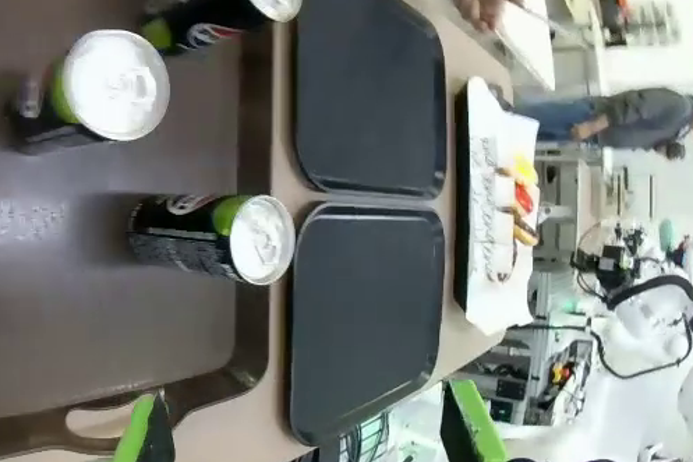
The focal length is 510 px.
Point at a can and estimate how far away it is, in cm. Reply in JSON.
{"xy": [239, 237], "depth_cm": 27.6}
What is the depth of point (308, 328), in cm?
51.0
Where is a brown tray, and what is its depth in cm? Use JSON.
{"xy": [43, 324], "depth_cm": 30.5}
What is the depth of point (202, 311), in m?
0.408
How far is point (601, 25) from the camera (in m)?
2.490
